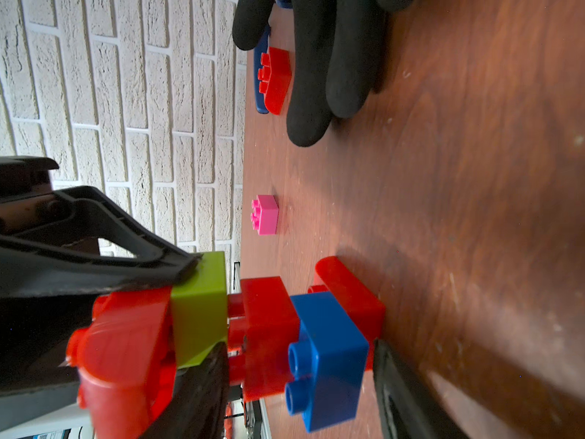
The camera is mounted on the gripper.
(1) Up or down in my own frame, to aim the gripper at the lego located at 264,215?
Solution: Down
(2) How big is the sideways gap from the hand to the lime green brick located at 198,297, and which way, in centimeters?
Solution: Left 4.1 cm
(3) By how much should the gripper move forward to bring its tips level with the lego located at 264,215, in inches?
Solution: 6.4 in
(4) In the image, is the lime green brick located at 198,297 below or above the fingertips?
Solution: Above
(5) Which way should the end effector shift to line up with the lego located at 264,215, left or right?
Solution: Left
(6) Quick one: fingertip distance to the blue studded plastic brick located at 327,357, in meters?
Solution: 0.020 m
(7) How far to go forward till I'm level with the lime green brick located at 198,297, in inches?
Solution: 0.3 in
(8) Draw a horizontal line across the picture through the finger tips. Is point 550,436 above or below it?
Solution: Below
